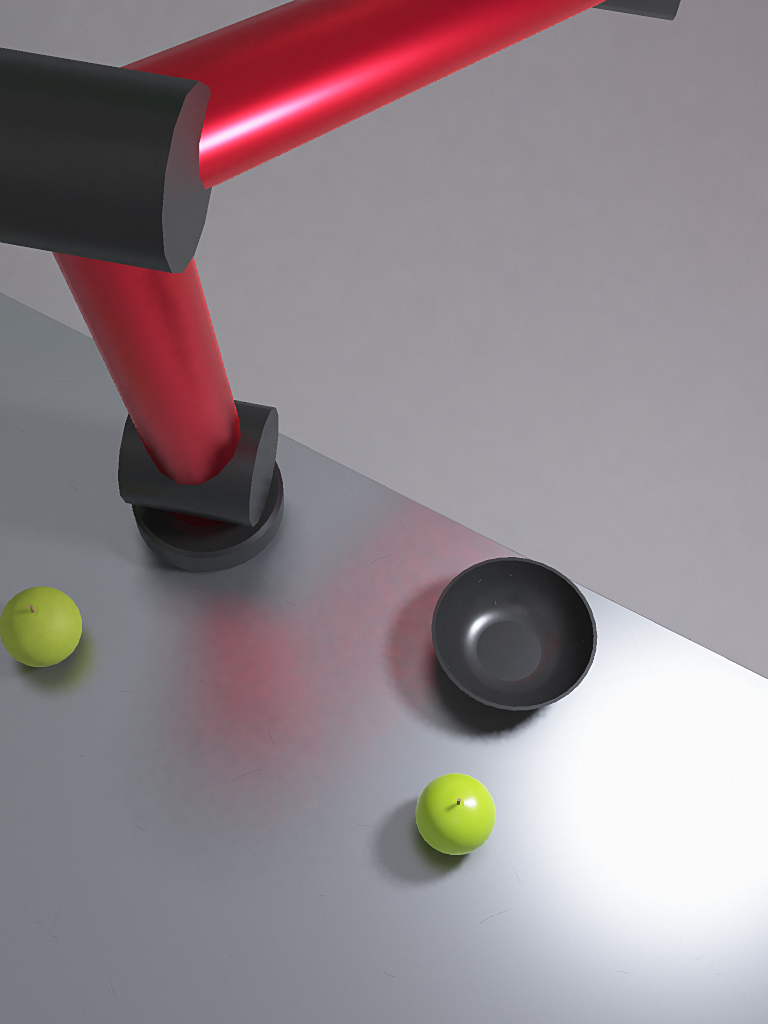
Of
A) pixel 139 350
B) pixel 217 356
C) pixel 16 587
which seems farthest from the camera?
pixel 16 587

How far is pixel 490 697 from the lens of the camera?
1.125m

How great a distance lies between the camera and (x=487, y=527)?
2044 mm

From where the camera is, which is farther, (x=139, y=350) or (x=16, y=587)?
(x=16, y=587)

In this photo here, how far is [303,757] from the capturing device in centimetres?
111.5

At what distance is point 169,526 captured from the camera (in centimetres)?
117.3

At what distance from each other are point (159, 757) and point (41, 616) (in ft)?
0.494

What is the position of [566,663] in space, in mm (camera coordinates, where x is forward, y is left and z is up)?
(1143, -154, -128)

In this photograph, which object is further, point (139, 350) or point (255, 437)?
point (255, 437)

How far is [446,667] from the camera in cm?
110.7

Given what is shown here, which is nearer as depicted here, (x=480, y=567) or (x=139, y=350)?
(x=139, y=350)

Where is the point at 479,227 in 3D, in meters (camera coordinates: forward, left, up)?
(2.320, -0.164, 0.489)

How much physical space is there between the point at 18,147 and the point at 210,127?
108 millimetres

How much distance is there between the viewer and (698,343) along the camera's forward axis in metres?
2.216

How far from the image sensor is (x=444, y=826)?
3.401ft

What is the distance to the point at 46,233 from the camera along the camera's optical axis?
2.318 feet

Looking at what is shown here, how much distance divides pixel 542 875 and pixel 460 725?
0.455 feet

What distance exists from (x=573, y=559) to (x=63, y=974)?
116.0 centimetres

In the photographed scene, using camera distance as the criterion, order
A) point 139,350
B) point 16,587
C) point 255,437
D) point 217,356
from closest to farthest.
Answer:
point 139,350 < point 217,356 < point 255,437 < point 16,587

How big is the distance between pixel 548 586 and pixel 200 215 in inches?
20.60

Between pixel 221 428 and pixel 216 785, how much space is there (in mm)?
296

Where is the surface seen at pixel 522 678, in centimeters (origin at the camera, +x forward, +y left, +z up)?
(114.8, -11.8, -14.2)

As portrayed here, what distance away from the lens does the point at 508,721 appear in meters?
1.134
